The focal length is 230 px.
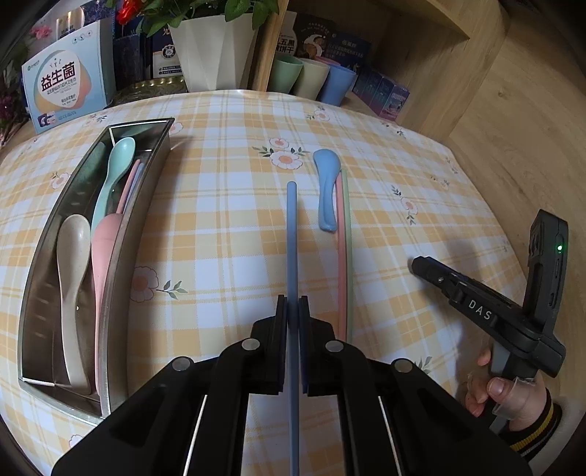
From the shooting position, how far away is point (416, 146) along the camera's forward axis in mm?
430

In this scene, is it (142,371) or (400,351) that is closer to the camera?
(142,371)

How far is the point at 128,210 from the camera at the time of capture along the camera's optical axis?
13.0 cm

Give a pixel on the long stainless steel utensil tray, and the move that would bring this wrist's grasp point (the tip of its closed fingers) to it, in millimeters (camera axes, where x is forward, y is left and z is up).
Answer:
(121, 278), offset (-13, 113, 11)

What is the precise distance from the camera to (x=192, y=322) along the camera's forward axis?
0.463 feet

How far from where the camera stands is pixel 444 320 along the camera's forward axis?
19.1cm

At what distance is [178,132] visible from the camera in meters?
0.254

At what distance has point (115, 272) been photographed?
0.350ft

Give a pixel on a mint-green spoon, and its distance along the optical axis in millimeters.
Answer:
(112, 176), 173 millimeters

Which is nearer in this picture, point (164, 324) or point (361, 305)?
point (164, 324)

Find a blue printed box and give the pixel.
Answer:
(66,88)

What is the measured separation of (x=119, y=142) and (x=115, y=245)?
0.171 m

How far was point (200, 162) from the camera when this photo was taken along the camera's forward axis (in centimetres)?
22.8

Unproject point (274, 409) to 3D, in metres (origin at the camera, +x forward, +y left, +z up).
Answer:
(0.121, 0.012, -0.112)

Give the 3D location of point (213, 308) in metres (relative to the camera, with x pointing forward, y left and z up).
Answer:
(0.151, 0.056, -0.047)

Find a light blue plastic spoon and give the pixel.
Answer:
(326, 190)

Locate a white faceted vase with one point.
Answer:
[212,48]

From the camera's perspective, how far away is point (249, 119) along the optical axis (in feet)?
0.999

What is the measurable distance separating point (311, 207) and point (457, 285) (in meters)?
0.157

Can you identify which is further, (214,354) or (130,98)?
(130,98)

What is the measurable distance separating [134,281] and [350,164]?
29.1cm

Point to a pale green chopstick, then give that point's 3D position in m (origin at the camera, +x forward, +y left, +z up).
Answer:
(348, 256), at (0.205, -0.053, -0.012)

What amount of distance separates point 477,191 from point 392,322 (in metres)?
0.512
